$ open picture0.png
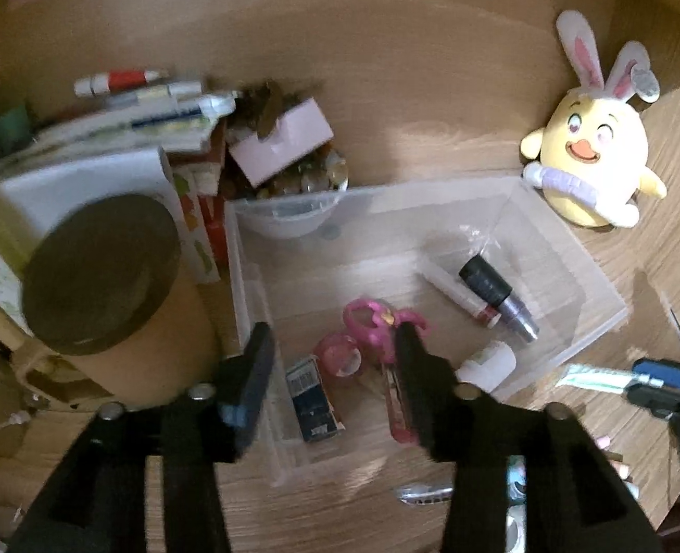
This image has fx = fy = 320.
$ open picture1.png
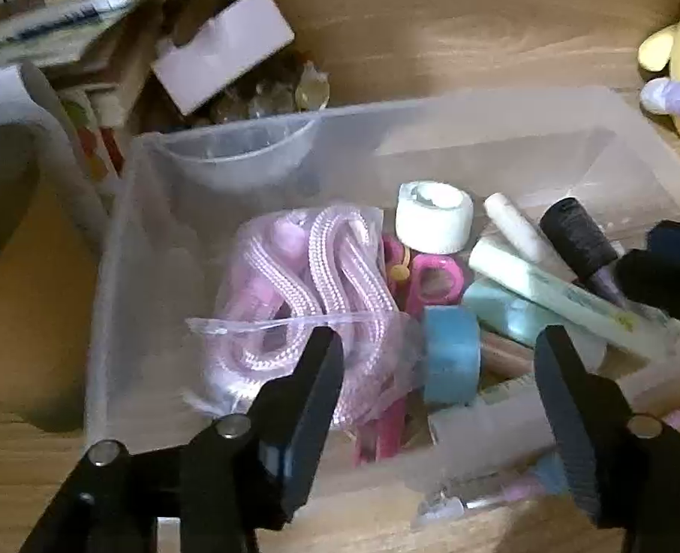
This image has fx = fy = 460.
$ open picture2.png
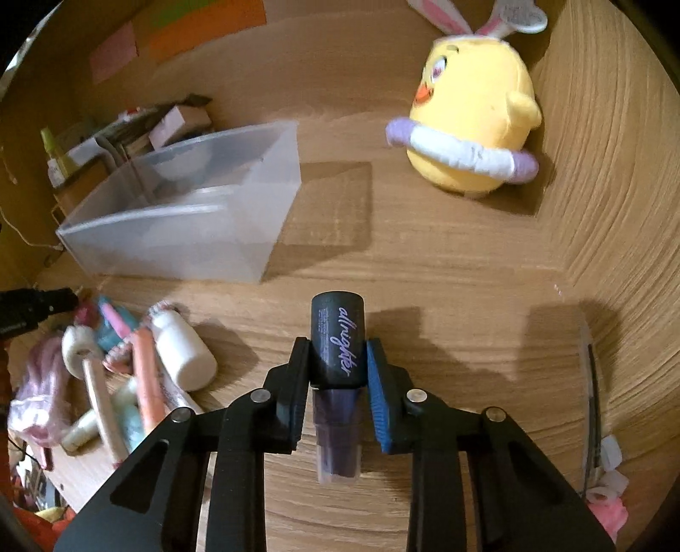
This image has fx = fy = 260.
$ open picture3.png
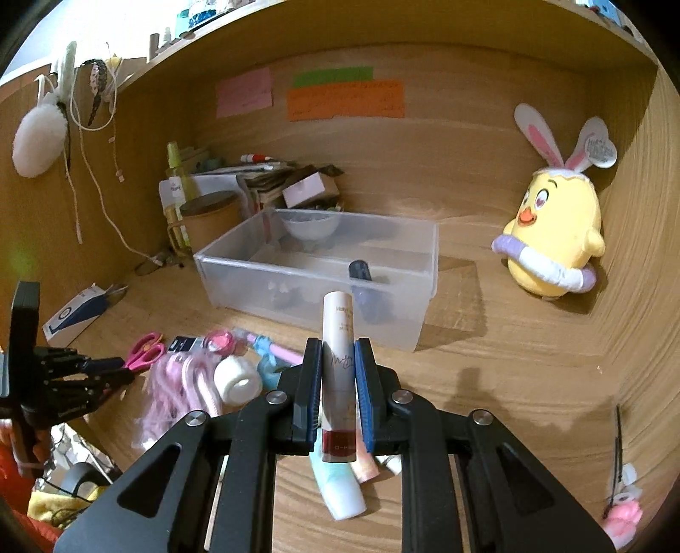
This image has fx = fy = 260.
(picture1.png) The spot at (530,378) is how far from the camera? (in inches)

~6.6 in

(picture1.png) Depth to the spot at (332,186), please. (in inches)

~9.5 in

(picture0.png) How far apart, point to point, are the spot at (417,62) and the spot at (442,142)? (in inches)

~4.3 in

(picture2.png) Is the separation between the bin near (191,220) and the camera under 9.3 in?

Yes

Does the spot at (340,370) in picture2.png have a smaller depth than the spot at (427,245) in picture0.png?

Yes

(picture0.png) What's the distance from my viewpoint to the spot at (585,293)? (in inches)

~8.1 in

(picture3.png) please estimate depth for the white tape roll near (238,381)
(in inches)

~7.3 in

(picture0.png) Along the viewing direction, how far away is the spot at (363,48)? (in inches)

~9.2 in

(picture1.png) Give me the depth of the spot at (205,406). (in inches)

~6.1 in

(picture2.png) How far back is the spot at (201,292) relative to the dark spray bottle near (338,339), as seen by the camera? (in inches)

~3.1 in

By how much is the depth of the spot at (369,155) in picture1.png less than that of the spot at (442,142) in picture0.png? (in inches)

4.6 in

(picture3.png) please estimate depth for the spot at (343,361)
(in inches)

~4.4 in

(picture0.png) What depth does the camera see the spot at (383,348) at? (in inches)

~7.5 in

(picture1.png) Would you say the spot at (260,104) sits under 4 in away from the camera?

No

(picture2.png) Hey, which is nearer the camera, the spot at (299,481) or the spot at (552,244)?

The spot at (299,481)

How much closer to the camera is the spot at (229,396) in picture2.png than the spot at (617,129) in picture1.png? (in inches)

3.1 in

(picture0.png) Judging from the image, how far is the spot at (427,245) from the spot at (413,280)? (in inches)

~1.7 in

